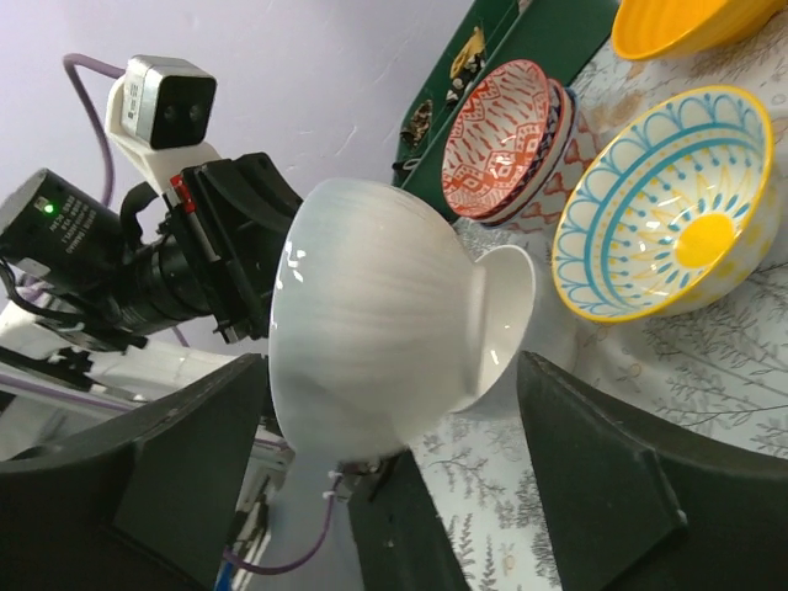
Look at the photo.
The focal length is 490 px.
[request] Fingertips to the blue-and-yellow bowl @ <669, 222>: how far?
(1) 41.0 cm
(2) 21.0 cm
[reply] 2
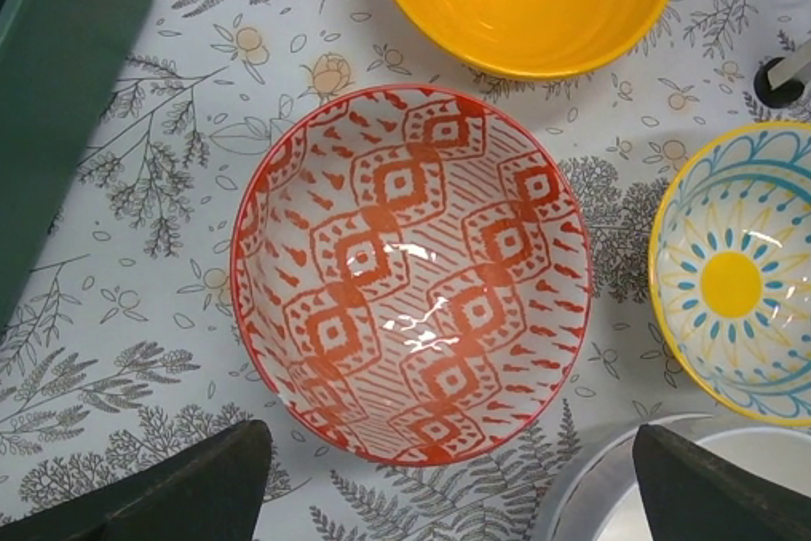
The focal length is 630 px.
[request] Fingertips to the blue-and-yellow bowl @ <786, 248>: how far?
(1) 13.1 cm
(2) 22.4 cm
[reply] 2
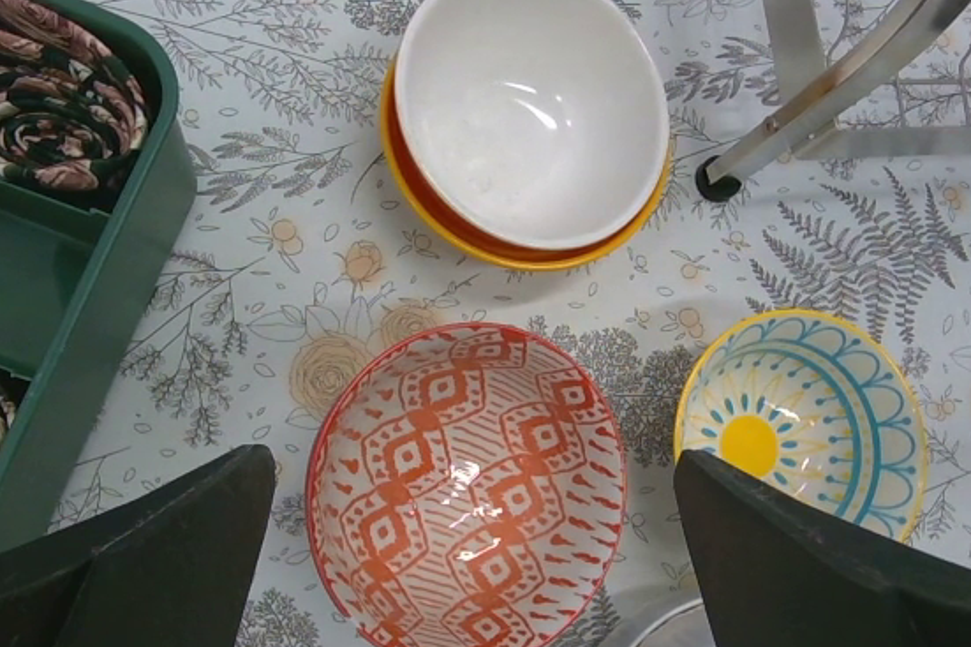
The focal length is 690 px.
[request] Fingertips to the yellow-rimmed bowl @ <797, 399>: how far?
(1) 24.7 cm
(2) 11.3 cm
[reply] 1
